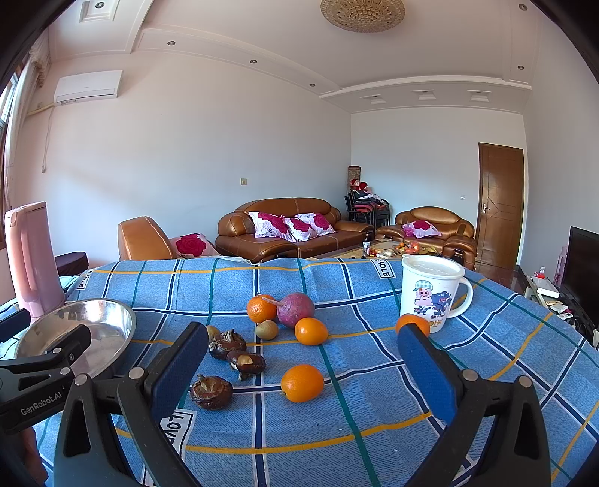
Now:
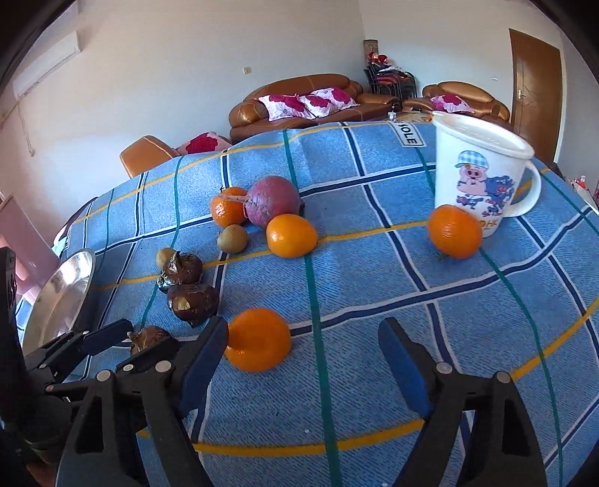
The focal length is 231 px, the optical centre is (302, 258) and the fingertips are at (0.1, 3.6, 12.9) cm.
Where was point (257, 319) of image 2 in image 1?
[306, 368]
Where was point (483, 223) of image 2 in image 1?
[432, 322]
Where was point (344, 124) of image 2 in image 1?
[341, 260]
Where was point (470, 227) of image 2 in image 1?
[423, 326]
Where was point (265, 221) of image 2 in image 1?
[293, 320]
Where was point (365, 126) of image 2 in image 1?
[356, 263]
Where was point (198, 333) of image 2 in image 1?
[248, 384]
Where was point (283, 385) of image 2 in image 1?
[318, 410]
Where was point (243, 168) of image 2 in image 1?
[270, 282]
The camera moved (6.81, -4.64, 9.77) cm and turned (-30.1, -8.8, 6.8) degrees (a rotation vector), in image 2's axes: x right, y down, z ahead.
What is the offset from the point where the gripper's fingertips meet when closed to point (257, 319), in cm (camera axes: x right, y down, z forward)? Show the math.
Same point in image 1: (306, 368)
Lens distortion: small
With the camera's turn undone = (306, 368) rotated by (30.1, 8.8, -6.8) degrees = (346, 237)
Shift in x = 346 - 257 = 89 px
Pixels from centre = 346 - 302 = 44 px
Depth = (focal length · move right - pixels from centre · move ahead) / shift = (231 · 6.81 - 44 · 9.77) / 89 = (1573.11 - 429.88) / 89 = 1143.23 / 89 = 12.8 cm
Right of the camera ≈ -2.6 cm
Down from the camera ≈ 3.5 cm
From the fingertips = (right, down, depth) - fingertips = (-2.6, 3.5, 12.8) - (0.1, 3.6, 12.9) = (-2.7, -0.1, -0.1) cm
Between the fingers? maybe
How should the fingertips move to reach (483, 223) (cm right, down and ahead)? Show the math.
Same point in image 1: (432, 322)
Lens distortion: too large to triangulate
Depth by eye ≈ 15.6 cm
Right of the camera ≈ 16.1 cm
Down from the camera ≈ -3.1 cm
From the fingertips = (right, down, depth) - fingertips = (16.1, -3.1, 15.6) - (0.1, 3.6, 12.9) = (16.0, -6.7, 2.7) cm
Between the fingers? no
